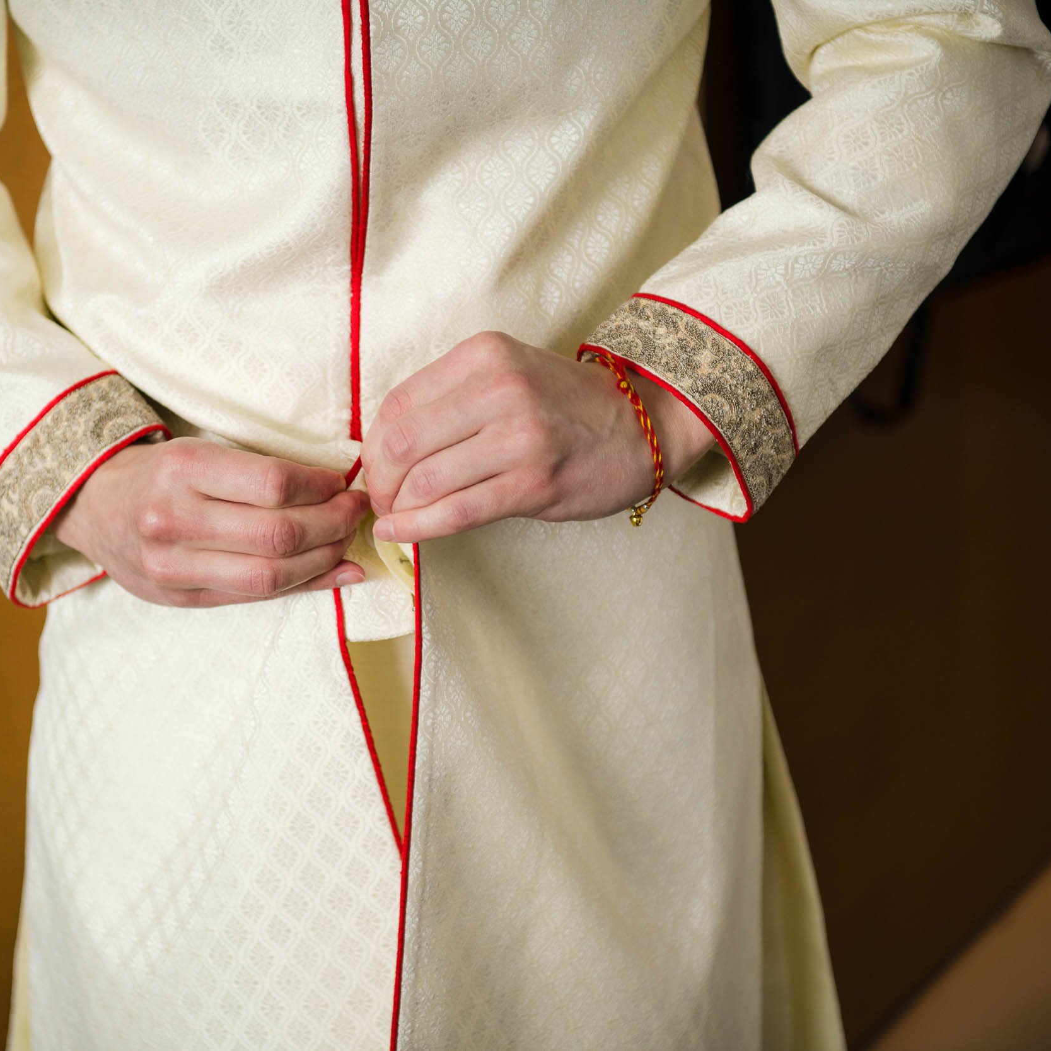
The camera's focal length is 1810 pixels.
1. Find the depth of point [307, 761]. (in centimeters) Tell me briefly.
The camera is separated from point [307, 761] by 85.5 cm.
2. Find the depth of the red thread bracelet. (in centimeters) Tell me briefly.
The camera is separated from the red thread bracelet by 81.7 cm.
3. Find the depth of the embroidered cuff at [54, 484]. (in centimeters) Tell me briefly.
The camera is separated from the embroidered cuff at [54, 484] by 86.6 cm.
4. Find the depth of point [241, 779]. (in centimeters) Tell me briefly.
The camera is separated from point [241, 779] by 87.2 cm.
